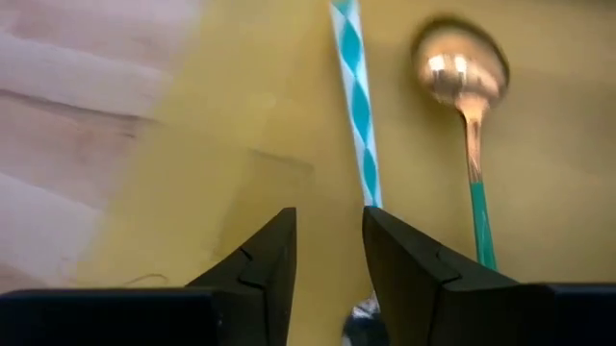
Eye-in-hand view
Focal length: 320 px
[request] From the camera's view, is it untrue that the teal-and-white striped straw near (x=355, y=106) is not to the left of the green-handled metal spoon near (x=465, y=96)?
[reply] Yes
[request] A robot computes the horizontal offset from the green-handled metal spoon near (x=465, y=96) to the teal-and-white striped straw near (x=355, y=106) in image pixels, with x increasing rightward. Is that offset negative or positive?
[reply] Negative
